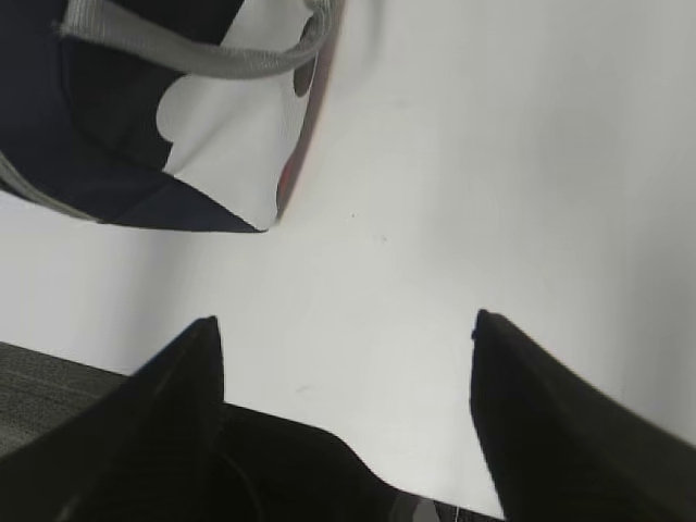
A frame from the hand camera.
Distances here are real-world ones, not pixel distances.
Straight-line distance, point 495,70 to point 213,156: 20 centimetres.
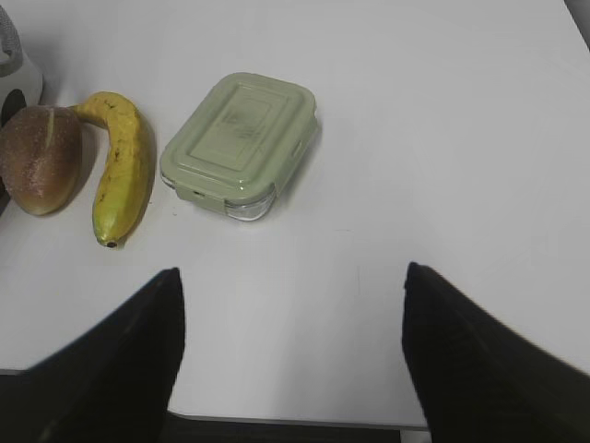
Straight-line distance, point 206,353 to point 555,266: 28 centimetres.
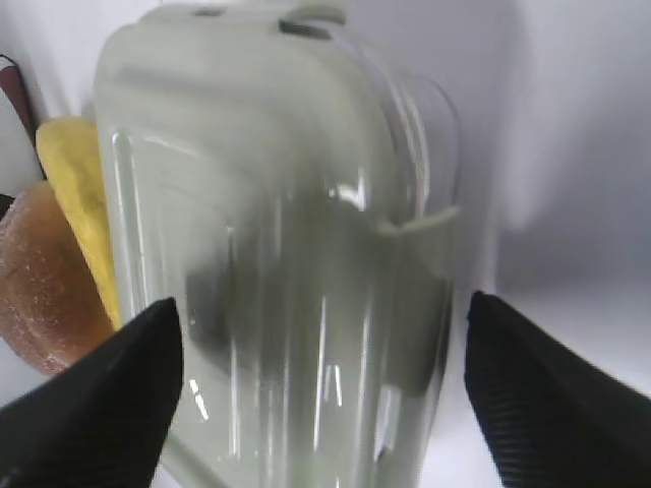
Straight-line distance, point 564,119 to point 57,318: 24 centimetres.
